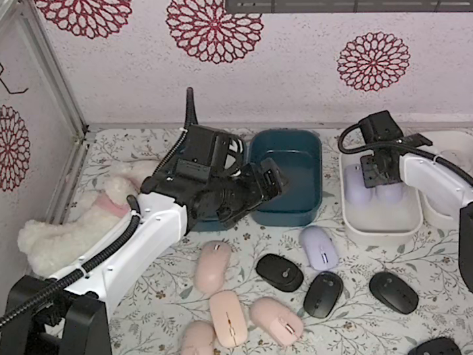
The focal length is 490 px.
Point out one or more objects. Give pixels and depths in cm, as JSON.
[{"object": "white plush dog toy", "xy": [33, 237], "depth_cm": 95.3}]
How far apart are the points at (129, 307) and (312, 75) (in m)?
0.656
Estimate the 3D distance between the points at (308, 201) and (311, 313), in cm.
24.3
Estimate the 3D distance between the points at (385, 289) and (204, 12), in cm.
67.7
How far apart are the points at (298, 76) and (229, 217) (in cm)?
49.6
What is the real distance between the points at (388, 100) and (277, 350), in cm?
67.2
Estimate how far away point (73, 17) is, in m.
1.040
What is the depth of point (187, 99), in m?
0.711
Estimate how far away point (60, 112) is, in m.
1.199
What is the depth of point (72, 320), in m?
0.445
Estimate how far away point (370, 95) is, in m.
1.226
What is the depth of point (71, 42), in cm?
108.9
